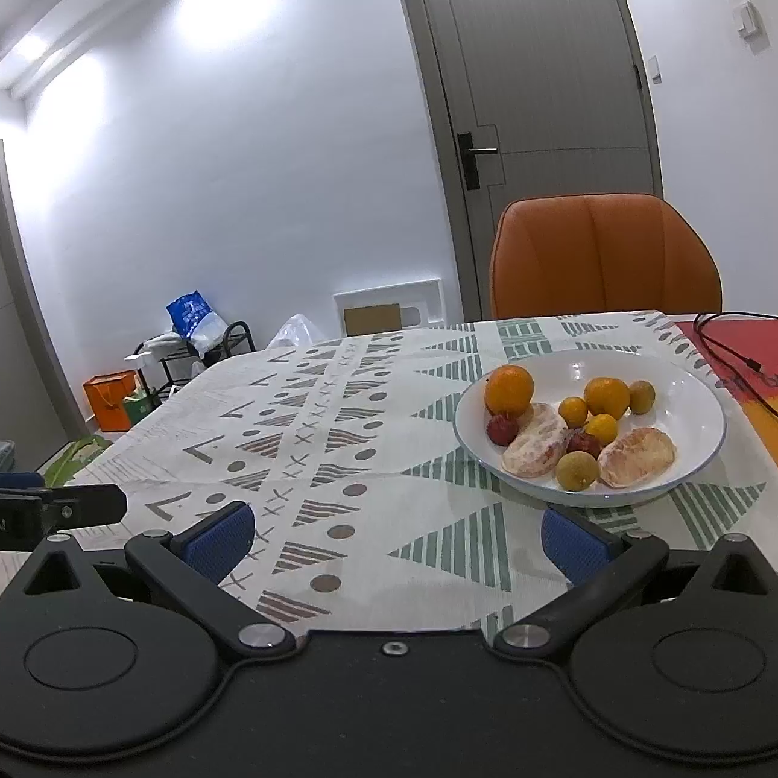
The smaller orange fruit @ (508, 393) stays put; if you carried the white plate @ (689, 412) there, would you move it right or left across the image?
Left.

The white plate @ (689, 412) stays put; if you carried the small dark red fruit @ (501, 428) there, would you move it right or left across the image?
Right.

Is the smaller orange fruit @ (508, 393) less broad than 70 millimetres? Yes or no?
Yes.

